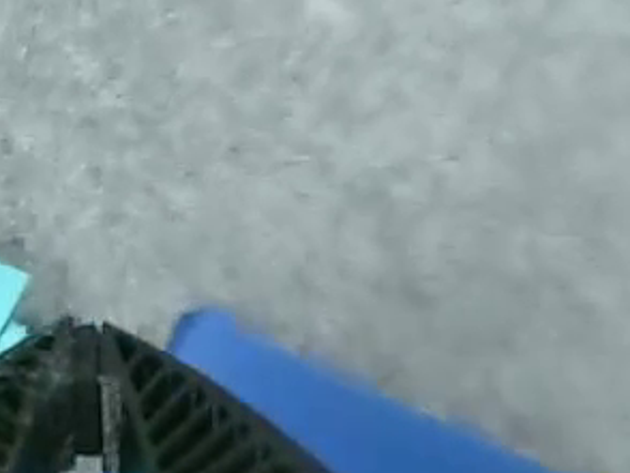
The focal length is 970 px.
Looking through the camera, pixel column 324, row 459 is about 0.267 meters away.
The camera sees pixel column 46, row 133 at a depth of 0.254 meters.
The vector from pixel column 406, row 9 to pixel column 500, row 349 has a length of 0.106 meters.
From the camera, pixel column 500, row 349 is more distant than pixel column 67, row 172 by 0.052 meters.
